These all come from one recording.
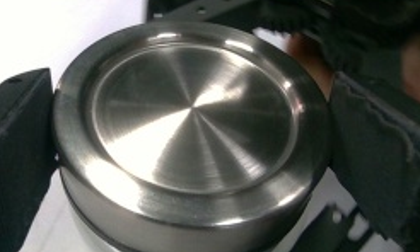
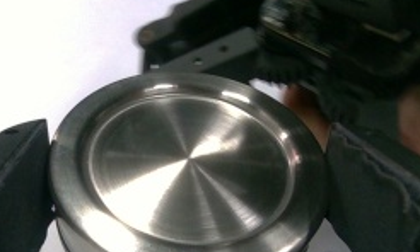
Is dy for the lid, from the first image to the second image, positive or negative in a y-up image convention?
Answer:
Negative.
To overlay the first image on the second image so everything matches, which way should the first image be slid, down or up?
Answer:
Down.
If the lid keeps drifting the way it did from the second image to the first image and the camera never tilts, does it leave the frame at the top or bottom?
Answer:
Top.
